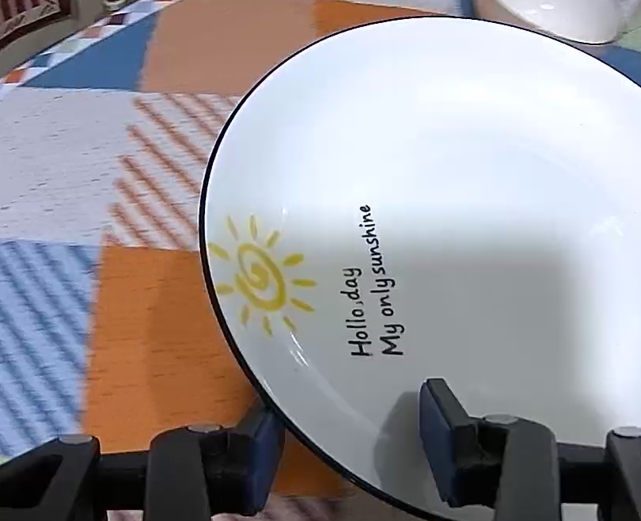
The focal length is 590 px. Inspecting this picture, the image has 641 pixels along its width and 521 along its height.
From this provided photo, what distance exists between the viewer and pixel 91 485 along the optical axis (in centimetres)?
8.7

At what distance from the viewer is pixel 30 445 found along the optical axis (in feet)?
0.812

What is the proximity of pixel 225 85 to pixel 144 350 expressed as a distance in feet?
0.622

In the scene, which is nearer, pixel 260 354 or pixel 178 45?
pixel 260 354

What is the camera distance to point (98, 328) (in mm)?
282

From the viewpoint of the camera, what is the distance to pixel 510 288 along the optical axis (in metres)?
0.189

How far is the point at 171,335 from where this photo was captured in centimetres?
28.5

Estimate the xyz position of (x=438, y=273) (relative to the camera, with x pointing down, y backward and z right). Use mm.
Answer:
(4, -188, 38)

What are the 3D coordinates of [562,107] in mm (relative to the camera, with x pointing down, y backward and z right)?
(-59, -208, 92)

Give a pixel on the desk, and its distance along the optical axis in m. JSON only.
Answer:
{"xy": [24, 214], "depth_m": 0.312}

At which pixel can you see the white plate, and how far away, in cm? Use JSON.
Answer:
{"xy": [499, 214], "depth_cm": 20.0}

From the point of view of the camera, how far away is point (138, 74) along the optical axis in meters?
0.377

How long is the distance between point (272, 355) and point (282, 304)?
18 millimetres

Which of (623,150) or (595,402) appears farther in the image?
(623,150)

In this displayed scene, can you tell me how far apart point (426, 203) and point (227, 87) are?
22.6 centimetres

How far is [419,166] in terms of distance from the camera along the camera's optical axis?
0.662 ft

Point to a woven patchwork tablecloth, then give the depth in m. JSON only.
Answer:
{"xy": [24, 262], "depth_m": 0.297}

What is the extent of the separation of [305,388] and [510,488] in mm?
76

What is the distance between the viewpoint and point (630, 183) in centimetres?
20.0
